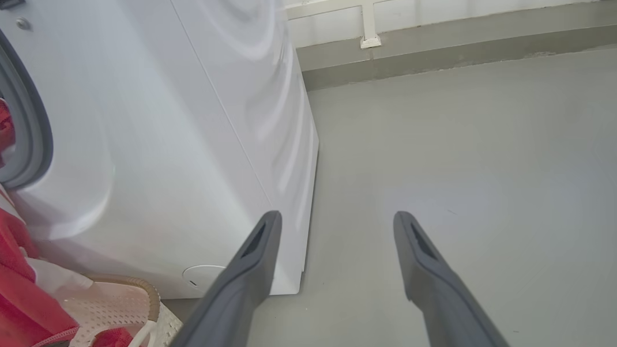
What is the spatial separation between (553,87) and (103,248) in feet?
3.247

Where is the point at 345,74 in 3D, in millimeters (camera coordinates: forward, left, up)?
(892, -116, 317)

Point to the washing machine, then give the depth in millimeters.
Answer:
(162,110), 219 millimeters

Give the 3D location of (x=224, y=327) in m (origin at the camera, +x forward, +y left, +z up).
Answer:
(0.061, 0.018, -0.033)

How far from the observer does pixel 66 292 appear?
37.8cm

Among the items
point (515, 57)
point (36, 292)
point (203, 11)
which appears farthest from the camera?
point (515, 57)

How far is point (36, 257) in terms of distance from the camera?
37.5 cm

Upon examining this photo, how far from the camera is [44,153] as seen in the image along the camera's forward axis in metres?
0.289

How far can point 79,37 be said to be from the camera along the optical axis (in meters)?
0.186

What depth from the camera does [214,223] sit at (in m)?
0.315

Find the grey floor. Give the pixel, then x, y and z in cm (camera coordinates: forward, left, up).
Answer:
[507, 169], at (52.3, -38.9, 0.9)

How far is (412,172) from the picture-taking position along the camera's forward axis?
1.904 feet

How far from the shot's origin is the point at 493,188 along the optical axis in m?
0.498

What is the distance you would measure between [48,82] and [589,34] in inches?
46.64

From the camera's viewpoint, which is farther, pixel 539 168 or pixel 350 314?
pixel 539 168

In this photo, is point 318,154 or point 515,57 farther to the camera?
point 515,57

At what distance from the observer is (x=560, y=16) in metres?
0.807

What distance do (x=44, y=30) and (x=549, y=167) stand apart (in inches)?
28.13

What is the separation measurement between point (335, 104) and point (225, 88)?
61.9 cm
